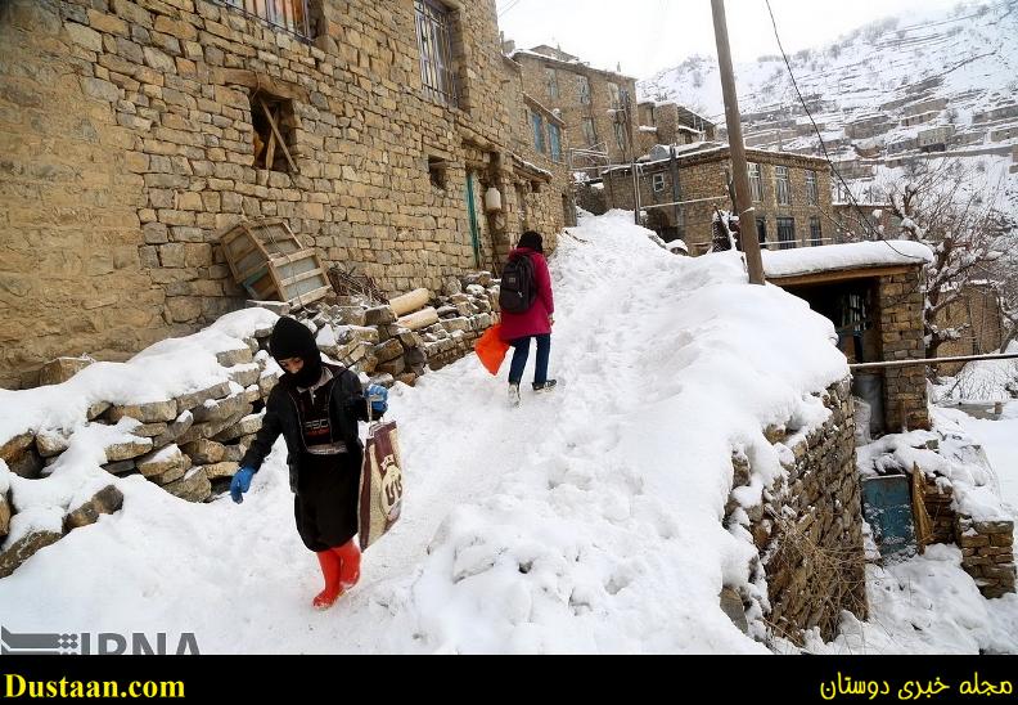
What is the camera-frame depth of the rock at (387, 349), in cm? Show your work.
Edge pixels: (375, 355), (402, 345)
True size parallel to the image plane ≈ 36.0 cm
Size in pixels = √((402 − 375)² + (355 − 345)²) = 29 px
Focal length ≈ 520 px
Depth = focal length × true size ÷ size in pixels = 520 × 36.0 ÷ 29 = 645.5 cm
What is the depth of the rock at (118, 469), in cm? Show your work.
Edge pixels: (103, 469), (135, 465)
True size parallel to the image plane ≈ 22.2 cm
Size in pixels = √((135 − 103)² + (469 − 465)²) = 32 px
Depth = focal length × true size ÷ size in pixels = 520 × 22.2 ÷ 32 = 360.8 cm
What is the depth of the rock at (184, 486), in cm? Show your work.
Edge pixels: (163, 487), (211, 486)
True size parallel to the image plane ≈ 35.4 cm
Size in pixels = √((211 − 163)² + (487 − 486)²) = 48 px
Depth = focal length × true size ÷ size in pixels = 520 × 35.4 ÷ 48 = 383.5 cm
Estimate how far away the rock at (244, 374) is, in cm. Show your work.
Edge pixels: (229, 375), (259, 375)
True size parallel to the image plane ≈ 26.5 cm
Size in pixels = 259 − 229 = 30 px
Depth = focal length × true size ÷ size in pixels = 520 × 26.5 ÷ 30 = 459.3 cm
